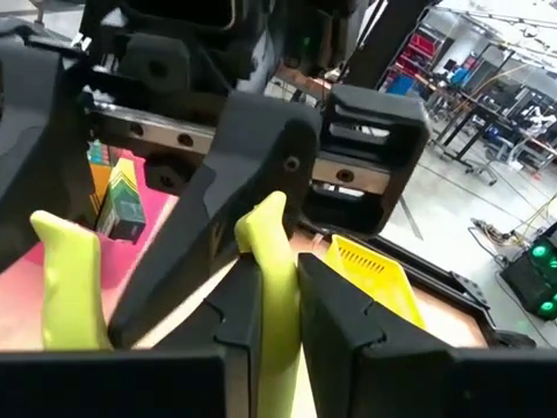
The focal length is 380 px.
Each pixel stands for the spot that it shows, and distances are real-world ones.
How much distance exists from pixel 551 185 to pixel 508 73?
56.35 inches

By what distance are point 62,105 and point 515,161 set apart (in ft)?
19.31

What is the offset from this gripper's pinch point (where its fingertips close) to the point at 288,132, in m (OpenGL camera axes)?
(0.002, 0.042, -0.011)

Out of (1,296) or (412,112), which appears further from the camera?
(1,296)

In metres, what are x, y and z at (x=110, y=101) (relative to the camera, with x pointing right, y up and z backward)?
(-0.067, 0.043, -0.144)

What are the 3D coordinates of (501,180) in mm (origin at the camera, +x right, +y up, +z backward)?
(2853, 367, -5075)

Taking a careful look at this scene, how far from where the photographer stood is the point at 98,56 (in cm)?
13.9

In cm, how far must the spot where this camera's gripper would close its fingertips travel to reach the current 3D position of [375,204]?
6.4

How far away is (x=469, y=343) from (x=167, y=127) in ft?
1.94

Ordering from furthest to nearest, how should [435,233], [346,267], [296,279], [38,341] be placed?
[435,233] → [346,267] → [38,341] → [296,279]

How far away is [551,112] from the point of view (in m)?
4.75

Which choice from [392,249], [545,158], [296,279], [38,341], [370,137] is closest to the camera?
[296,279]

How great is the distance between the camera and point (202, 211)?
105 mm

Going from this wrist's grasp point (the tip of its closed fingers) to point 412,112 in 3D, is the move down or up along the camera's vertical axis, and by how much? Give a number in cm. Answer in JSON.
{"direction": "up", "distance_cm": 5.1}

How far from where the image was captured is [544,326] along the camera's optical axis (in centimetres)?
308.0

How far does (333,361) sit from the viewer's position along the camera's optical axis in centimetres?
7.4

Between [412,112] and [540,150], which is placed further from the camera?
[540,150]

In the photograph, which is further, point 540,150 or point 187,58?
point 540,150

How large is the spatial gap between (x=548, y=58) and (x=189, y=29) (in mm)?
5738

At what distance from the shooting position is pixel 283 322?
0.09 metres

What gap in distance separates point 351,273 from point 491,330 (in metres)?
0.26

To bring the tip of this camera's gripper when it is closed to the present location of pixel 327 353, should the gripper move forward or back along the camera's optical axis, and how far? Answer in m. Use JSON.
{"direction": "back", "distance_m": 0.033}

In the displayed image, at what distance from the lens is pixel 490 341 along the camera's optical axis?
1.976 ft

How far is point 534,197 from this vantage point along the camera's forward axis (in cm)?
471.2

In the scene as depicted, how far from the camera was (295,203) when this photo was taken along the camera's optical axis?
13.8cm

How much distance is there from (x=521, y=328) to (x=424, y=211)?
1.28 metres

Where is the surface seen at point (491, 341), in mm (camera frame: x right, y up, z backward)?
(323, -203, -602)
